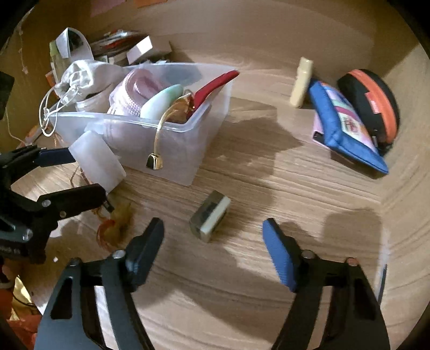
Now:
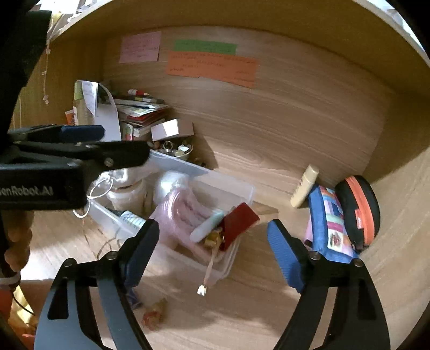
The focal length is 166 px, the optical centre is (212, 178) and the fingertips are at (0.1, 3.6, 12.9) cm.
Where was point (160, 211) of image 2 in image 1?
[115, 91]
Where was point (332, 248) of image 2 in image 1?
[349, 133]
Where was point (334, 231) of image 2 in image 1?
[346, 116]
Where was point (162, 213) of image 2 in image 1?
[117, 91]
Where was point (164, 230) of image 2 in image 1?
[120, 108]
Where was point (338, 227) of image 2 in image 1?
[351, 114]
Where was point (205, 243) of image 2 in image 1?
[170, 113]
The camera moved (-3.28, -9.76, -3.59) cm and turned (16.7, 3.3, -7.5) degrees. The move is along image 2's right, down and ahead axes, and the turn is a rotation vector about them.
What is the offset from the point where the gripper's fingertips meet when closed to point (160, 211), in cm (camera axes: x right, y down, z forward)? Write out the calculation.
In image 1: (115, 91)
Lens distortion: too large to triangulate
Depth by eye ≈ 18.5 cm
Right of the camera ≈ -6.1 cm
Down from the camera ≈ 3.8 cm
From the fingertips = (right, down, depth) - fingertips = (-6.1, 3.8, 18.5) - (0.1, 3.6, 12.9) = (-6.2, 0.2, 5.6) cm
Between the fingers? no
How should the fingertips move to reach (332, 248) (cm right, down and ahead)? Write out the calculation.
In image 1: (349, 133)
Lens distortion: too large to triangulate
Depth by eye ≈ 19.3 cm
Right of the camera ≈ 18.8 cm
Down from the camera ≈ 10.8 cm
From the fingertips = (right, down, depth) - fingertips = (18.8, 10.8, 19.3) - (0.1, 3.6, 12.9) = (18.7, 7.2, 6.4) cm
Between the fingers? no
